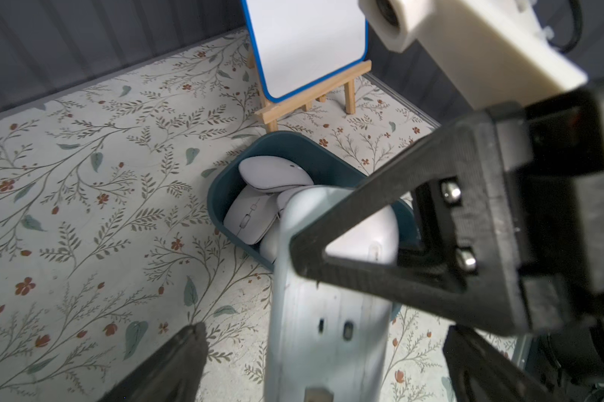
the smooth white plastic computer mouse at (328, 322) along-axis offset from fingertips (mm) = 6
